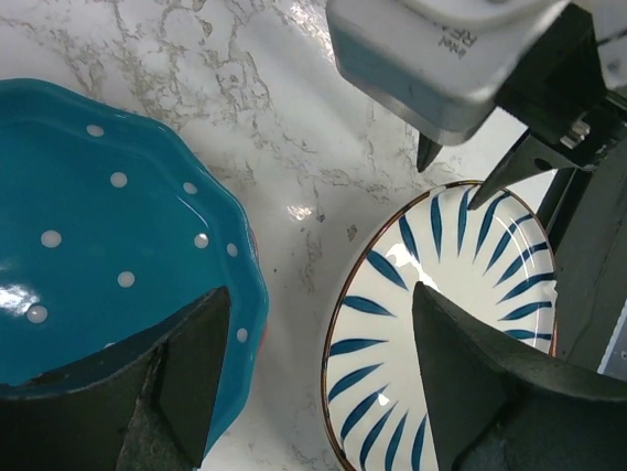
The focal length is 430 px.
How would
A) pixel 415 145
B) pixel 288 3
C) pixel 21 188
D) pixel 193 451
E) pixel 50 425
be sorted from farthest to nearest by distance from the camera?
pixel 415 145 → pixel 288 3 → pixel 21 188 → pixel 193 451 → pixel 50 425

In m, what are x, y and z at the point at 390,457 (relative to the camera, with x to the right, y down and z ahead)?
(0.048, 0.137, 0.262)

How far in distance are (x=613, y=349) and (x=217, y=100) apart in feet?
1.405

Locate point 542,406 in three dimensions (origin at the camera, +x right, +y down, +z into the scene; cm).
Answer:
(3.2, 2.4, 6.0)

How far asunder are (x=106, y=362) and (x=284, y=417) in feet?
0.676

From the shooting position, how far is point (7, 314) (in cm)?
18.3

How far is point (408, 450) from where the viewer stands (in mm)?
269

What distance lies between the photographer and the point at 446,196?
25.8cm

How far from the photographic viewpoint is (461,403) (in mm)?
96

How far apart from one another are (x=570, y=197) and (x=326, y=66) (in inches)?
10.33

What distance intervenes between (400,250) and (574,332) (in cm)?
24.4

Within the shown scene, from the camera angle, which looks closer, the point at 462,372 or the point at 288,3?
the point at 462,372

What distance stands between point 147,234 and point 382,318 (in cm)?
13.9

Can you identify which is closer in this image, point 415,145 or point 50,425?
point 50,425

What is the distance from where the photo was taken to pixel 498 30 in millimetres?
79

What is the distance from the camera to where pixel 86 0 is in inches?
8.71

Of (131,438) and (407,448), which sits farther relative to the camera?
(407,448)

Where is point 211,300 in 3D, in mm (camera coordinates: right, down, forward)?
(-30, 19, 128)

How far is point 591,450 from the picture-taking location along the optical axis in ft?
0.172

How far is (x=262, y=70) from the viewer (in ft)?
0.857

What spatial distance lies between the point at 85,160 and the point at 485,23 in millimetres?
176

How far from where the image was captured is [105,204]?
200mm

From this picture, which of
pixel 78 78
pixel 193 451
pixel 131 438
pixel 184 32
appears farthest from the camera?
pixel 184 32
